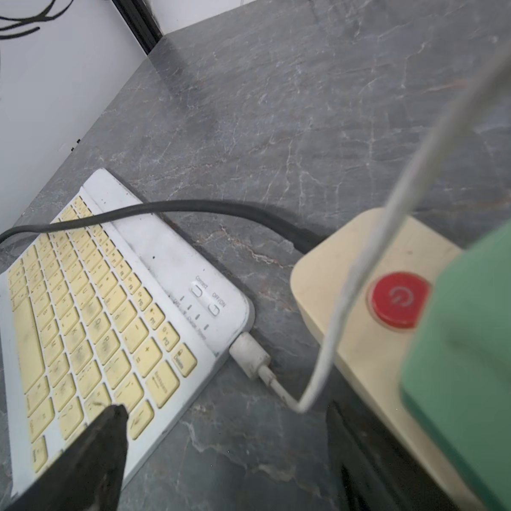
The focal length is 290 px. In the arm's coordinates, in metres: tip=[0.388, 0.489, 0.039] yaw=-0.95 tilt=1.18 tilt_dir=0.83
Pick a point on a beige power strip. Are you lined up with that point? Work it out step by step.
Beige power strip: pixel (373, 346)
Where the gripper would land if it went straight down: (255, 428)
Gap right in the image ≈ 0.048 m
Gap up in the image ≈ 0.012 m
Image right, in the arm's axes = (cos(yaw), sin(yaw)) = (cos(-0.95), sin(-0.95)) = (0.582, -0.813)
Image up, in the arm's axes = (-sin(yaw), cos(yaw)) = (0.813, 0.582)
Move = gap right × image right + gap up × image up = 0.048 × (0.582, -0.813) + 0.012 × (0.813, 0.582) = (0.038, -0.032) m
Goal = tip + move = (0.388, 0.489) + (0.038, -0.032) = (0.426, 0.457) m
Length of the move = √(0.038² + (-0.032)²) = 0.050 m
Lined up (within 0.02 m)? 0.050 ≥ 0.02, so no
